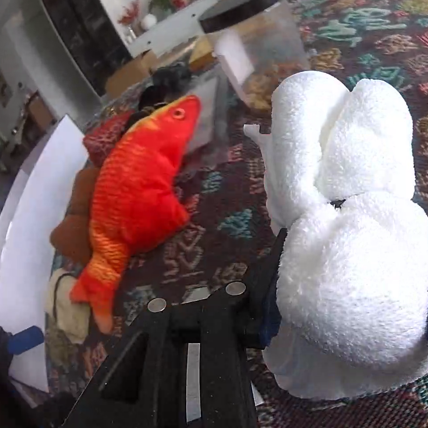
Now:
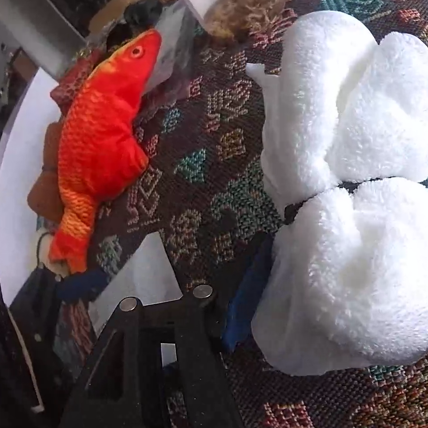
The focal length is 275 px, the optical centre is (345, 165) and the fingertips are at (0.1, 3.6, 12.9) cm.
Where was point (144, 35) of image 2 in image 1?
[185, 99]
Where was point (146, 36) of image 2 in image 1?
[187, 100]
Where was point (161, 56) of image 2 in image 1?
[199, 121]
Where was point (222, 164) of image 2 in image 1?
[268, 222]
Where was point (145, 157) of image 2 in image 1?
[185, 213]
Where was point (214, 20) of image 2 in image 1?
[250, 92]
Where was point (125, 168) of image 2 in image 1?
[164, 221]
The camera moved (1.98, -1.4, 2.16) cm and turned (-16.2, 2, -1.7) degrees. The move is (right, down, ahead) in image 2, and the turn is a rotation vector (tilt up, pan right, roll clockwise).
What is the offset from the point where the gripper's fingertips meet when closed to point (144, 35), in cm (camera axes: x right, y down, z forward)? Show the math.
Match in image 1: (185, 99)
Lens distortion: too large to triangulate
Depth by eye ≈ 18.2 cm
Right of the camera ≈ -18.6 cm
Down from the camera ≈ -12.1 cm
Offset = (right, down, depth) − fingertips = (-18.6, -12.1, 18.2) − (0.1, 3.6, 12.9) = (-18.7, -15.7, 5.3) cm
Would closing now pinch that exact spot? no
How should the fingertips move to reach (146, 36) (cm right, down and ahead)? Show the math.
Match in image 1: (187, 100)
Lens distortion: too large to triangulate
Depth by eye ≈ 18.2 cm
Right of the camera ≈ -18.3 cm
Down from the camera ≈ -11.9 cm
Offset = (right, down, depth) − fingertips = (-18.3, -11.9, 18.2) − (0.1, 3.6, 12.9) = (-18.4, -15.5, 5.3) cm
Would closing now pinch that exact spot? no
